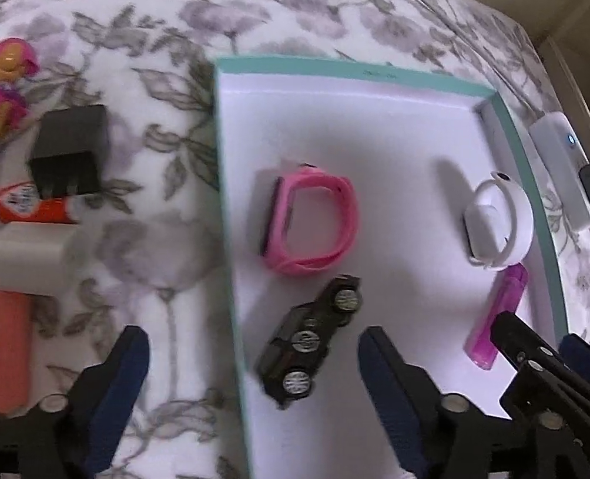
* **the black toy car at 309,341 depth value:** 15.6cm.
* **sensor-to-pixel 361,87 distance:** 23.6cm.
* **pixel 469,49 depth from viewpoint:** 30.3cm.
* **depth excess of the purple lighter at 483,346 over the black plug at 71,152:** 6.0cm.
* **which nearer the white watch at 497,217 vs the white charger at 33,258:** The white charger.
* **pixel 219,322 camera distance:** 18.0cm.
* **depth of the orange tube at 33,202:** 15.4cm.
* **viewer distance to pixel 33,108:** 18.5cm.
